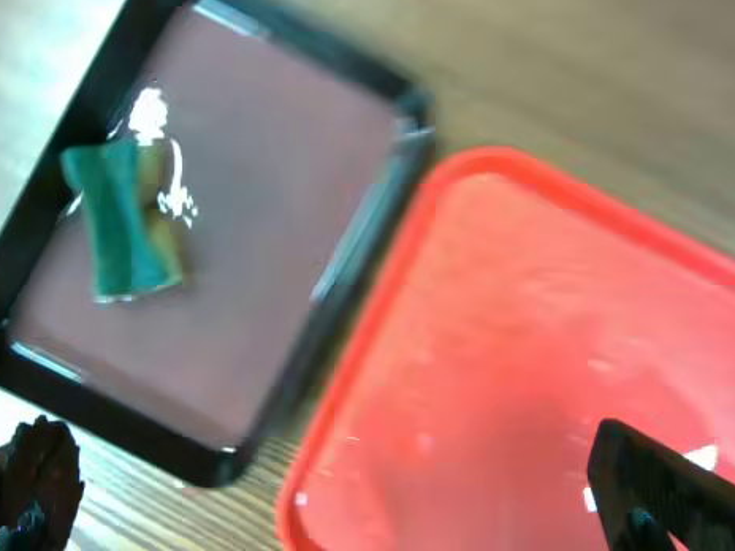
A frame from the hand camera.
[INFO] the green sponge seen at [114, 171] fingertip range: 25 cm
